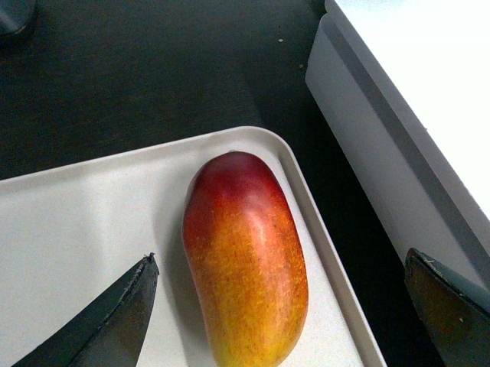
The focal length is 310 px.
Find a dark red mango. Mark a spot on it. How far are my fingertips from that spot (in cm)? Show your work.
Where the fingertips would meet: at (279, 258), depth ~ 10.0 cm
Dark red mango: at (245, 260), depth ~ 13.9 cm
Ahead = object depth - fingertip depth = 13.9 - 10.0 = 3.9 cm
Right of the fingertips ~ -1.2 cm
Down from the fingertips ~ 1.0 cm
Straight-line distance = sqrt(ahead**2 + right**2 + down**2) = sqrt(3.9**2 + (-1.2)**2 + 1.0**2) = 4.2 cm
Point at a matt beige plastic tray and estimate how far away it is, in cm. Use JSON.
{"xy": [70, 229], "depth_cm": 20.1}
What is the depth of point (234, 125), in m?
0.245
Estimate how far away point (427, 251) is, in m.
0.148
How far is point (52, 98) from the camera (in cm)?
25.4
